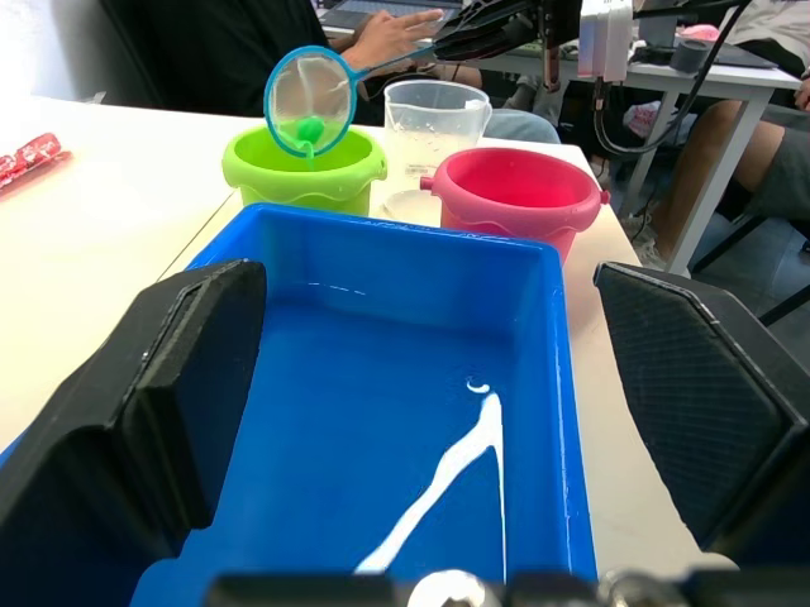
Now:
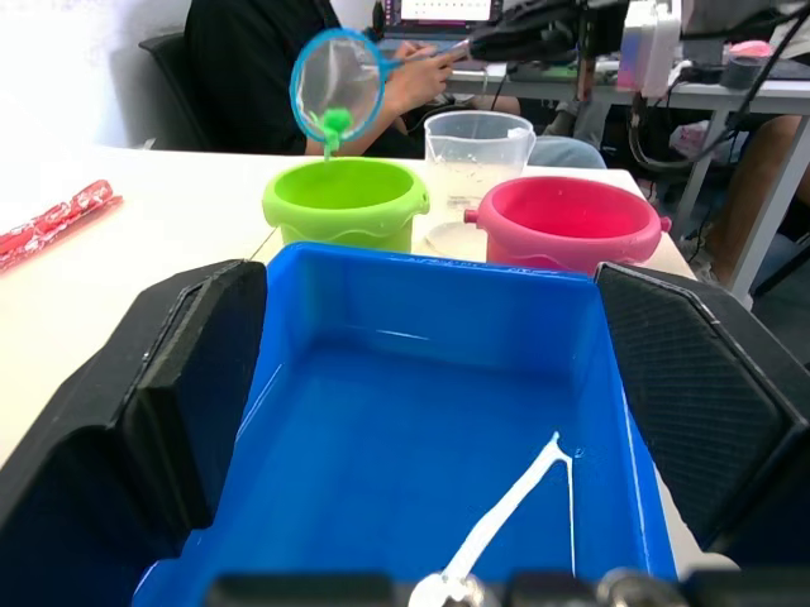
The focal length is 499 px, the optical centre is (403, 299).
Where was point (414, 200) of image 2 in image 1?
[372, 166]
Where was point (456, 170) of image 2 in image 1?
[414, 138]
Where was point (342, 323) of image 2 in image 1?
[301, 282]
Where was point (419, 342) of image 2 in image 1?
[374, 301]
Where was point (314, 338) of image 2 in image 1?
[273, 296]
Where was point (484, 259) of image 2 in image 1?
[437, 224]
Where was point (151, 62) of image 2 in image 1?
[97, 7]
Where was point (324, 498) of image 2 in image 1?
[283, 442]
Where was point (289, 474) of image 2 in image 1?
[250, 421]
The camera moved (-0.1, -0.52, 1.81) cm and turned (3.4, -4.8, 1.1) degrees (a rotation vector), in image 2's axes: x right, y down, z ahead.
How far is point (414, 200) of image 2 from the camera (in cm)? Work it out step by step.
Same point in image 1: (372, 166)
Lens distortion: small
Without the rotation = (372, 166) rotated by (-3.4, 4.8, -1.1) degrees = (412, 198)
Disparity in x = 412 - 414 = -2 px, too small to triangulate
Depth by eye ≈ 33.4 cm
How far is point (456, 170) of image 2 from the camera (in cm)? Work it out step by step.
Same point in image 1: (414, 138)
Lens distortion: small
Without the rotation = (414, 138) rotated by (-3.4, 4.8, -1.1) degrees = (453, 169)
Disparity in x = 453 - 456 = -3 px, too small to triangulate
Depth by eye ≈ 42.0 cm
